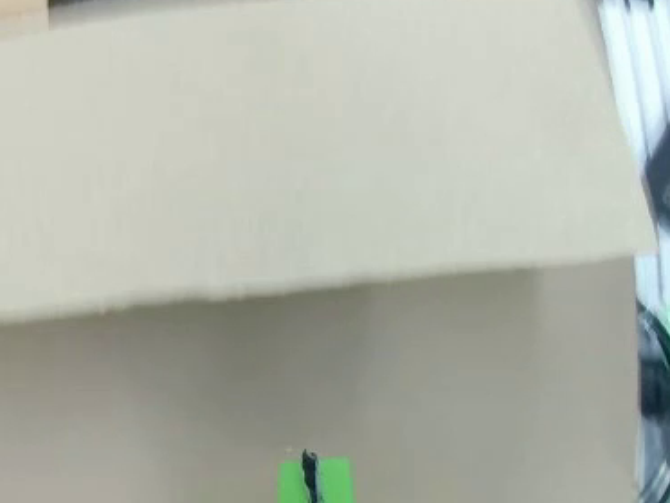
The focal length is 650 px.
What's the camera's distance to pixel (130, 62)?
The camera is 9.2 inches from pixel (130, 62).
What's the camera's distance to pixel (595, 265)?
The camera is 14.8 inches from pixel (595, 265).
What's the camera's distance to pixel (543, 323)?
The camera is 14.5 inches from pixel (543, 323).
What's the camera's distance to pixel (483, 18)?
The camera is 10.0 inches from pixel (483, 18).
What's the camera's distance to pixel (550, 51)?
The camera is 9.9 inches from pixel (550, 51).
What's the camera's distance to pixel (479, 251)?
The camera is 8.7 inches from pixel (479, 251).
